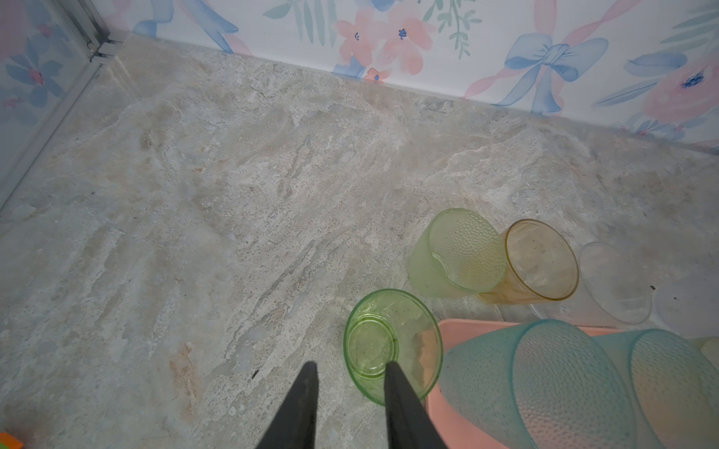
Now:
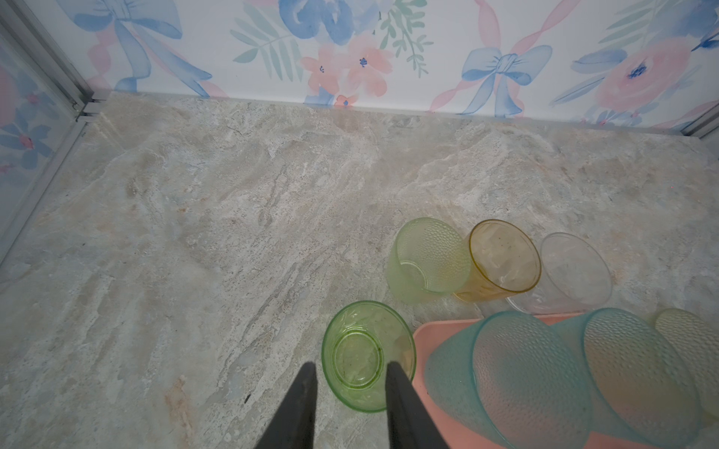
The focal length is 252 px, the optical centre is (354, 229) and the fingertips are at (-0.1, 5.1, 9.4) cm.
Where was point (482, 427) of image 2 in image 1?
[513, 439]
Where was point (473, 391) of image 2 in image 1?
[511, 400]
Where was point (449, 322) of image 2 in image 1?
[471, 321]
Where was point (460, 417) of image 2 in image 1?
[484, 423]
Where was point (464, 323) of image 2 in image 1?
[492, 325]
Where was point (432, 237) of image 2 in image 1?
[462, 231]
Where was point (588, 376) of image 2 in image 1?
[633, 400]
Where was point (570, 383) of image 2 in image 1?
[614, 405]
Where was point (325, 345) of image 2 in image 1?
[347, 330]
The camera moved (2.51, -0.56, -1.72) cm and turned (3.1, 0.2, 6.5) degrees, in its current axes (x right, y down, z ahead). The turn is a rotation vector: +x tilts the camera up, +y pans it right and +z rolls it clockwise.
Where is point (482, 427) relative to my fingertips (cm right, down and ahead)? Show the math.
Same point in image 1: (513, 439)
Lens distortion: small
With the camera's turn undone = (513, 439) rotated by (-3.1, -0.2, -6.5) degrees = (544, 442)
Disparity in x = 544 - 482 = 62 px
Pixels from centre = 544 - 354 = 190 px
Depth = (focal length * move right - pixels from centre * move ahead) / disparity = (252 * 2.51 - 190 * (-1.72)) / 62 = (632.52 - (-326.8)) / 62 = 959.32 / 62 = 15.5 cm
Right of the camera ≈ 7.9 cm
Down from the camera ≈ 11.4 cm
From the fingertips = (right, down, depth) - fingertips = (7.9, 11.4, 15.5) - (-0.1, 5.1, 9.4) = (8.0, 6.3, 6.1) cm
If I closed now, would that point be between the fingertips? no
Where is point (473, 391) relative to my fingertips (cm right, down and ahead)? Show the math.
Same point in image 1: (511, 400)
Lens distortion: small
With the camera's turn undone = (511, 400) rotated by (-3.1, -0.2, -6.5) degrees = (535, 400)
Disparity in x = 535 - 473 = 62 px
Pixels from centre = 535 - 354 = 181 px
Depth = (focal length * move right - pixels from centre * move ahead) / disparity = (252 * 2.51 - 181 * (-1.72)) / 62 = (632.52 - (-311.32)) / 62 = 943.84 / 62 = 15.2 cm
Right of the camera ≈ 7.2 cm
Down from the camera ≈ 9.1 cm
From the fingertips = (right, down, depth) - fingertips = (7.2, 9.1, 15.2) - (-0.1, 5.1, 9.4) = (7.3, 4.0, 5.8) cm
If I closed now, would that point be between the fingertips? no
